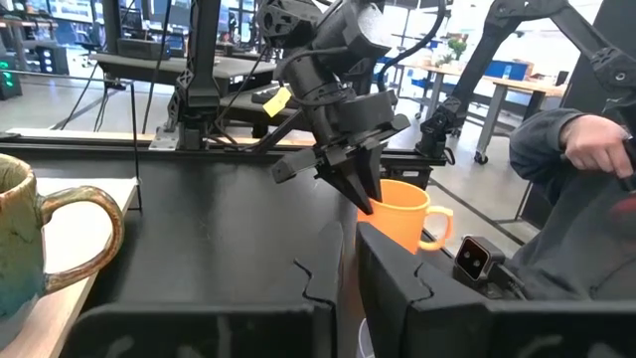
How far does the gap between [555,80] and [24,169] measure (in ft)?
14.233

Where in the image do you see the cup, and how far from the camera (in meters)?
(405, 215), 0.362 meters

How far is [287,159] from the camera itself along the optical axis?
33.4 centimetres

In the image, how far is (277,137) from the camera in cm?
69.8

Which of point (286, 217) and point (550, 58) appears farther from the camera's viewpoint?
point (550, 58)

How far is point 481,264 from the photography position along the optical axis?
1.270ft

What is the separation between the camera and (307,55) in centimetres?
35.6

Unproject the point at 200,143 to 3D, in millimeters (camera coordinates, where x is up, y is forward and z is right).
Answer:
(79, 663, -248)

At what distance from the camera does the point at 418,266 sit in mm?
72

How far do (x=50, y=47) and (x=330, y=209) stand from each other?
17.112 ft

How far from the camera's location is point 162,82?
92.5cm

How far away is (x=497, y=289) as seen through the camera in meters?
0.379

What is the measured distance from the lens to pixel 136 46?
946 millimetres

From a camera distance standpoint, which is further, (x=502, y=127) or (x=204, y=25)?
(x=502, y=127)

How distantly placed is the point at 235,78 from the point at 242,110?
0.202 metres

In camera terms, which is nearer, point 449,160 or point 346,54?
point 346,54

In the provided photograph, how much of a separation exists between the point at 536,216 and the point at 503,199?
398mm

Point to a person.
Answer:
(581, 189)

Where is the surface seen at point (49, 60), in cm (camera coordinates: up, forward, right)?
(156.4, 409.2, -348.6)
